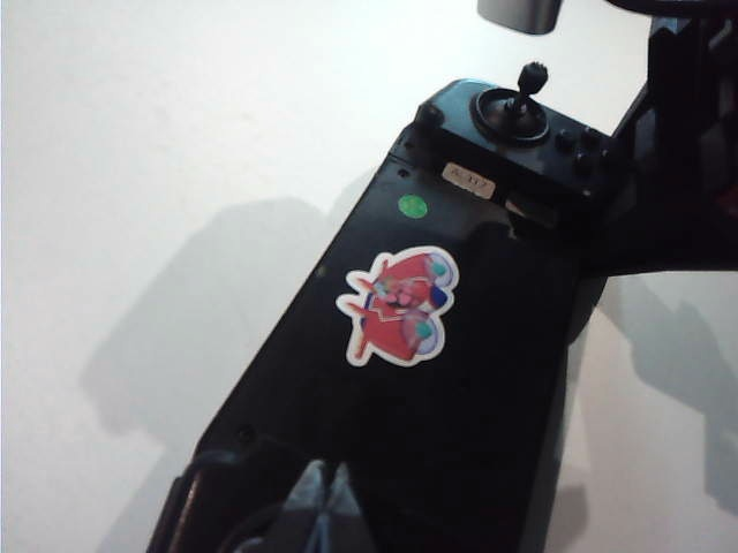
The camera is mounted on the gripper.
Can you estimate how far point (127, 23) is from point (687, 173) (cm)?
21.8

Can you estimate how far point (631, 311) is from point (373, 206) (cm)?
12.4

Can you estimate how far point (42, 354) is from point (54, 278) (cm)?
2.4

